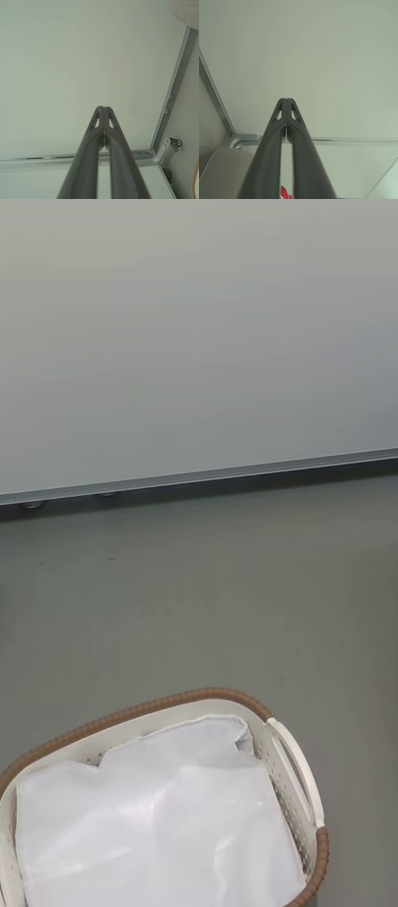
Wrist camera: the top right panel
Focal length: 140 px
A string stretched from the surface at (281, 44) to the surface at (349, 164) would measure 94.6 cm.
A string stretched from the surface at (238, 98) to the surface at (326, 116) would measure 48.9 cm.
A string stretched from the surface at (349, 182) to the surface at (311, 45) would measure 117.1 cm.
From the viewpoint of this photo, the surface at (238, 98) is 69.1 cm away.
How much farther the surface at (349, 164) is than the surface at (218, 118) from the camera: 22.5 cm.
